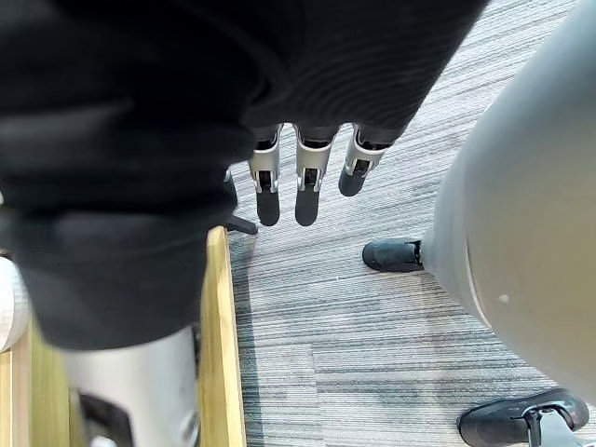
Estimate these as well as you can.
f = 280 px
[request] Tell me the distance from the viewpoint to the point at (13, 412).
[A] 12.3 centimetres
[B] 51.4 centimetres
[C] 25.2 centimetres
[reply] [C] 25.2 centimetres
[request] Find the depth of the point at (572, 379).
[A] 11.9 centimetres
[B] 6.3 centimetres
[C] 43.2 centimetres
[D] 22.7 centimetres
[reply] [A] 11.9 centimetres
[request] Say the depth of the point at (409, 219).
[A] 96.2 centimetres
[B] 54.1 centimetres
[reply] [B] 54.1 centimetres
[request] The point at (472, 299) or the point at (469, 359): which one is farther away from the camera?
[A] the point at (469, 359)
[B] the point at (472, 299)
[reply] [A] the point at (469, 359)
